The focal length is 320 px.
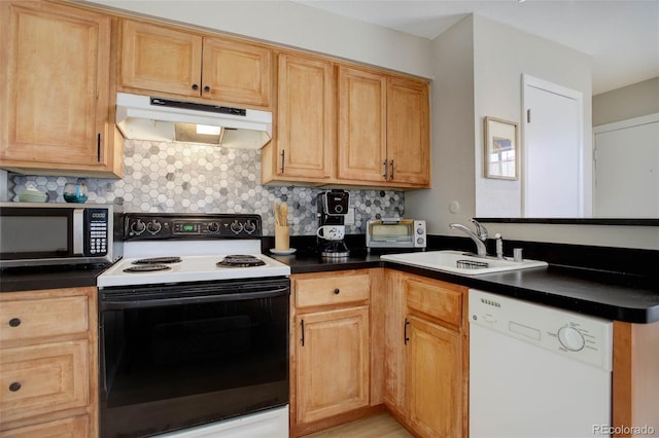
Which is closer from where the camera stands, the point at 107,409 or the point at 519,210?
the point at 107,409

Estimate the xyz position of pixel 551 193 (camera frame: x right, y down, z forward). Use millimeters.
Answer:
(1654, -188, 2361)

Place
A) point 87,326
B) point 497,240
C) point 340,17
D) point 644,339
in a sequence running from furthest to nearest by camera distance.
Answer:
1. point 340,17
2. point 497,240
3. point 87,326
4. point 644,339

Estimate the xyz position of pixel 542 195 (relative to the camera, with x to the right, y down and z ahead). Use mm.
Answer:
(1548, -169, 2307)

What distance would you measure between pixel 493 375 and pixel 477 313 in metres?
0.23

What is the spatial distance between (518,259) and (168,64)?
213 cm

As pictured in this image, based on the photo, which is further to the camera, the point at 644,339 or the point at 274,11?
the point at 274,11

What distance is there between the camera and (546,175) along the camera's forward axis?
234 cm

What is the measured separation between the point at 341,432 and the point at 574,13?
2.95 m

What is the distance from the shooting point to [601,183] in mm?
3088

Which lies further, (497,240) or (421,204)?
(421,204)

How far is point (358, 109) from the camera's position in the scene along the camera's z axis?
2152mm

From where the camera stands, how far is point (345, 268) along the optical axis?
1.71 m

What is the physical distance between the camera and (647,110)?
2967mm

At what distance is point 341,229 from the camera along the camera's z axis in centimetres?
198

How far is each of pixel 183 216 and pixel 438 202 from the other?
174cm

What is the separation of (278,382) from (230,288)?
0.53 m

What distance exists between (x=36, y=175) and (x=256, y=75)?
51.2 inches

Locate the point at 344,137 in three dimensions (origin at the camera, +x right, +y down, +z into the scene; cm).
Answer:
(10, -54, 210)

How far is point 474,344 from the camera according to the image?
4.25 feet

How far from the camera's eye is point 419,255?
2006 millimetres

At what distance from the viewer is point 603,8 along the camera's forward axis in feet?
6.66

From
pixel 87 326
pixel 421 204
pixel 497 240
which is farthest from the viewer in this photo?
pixel 421 204
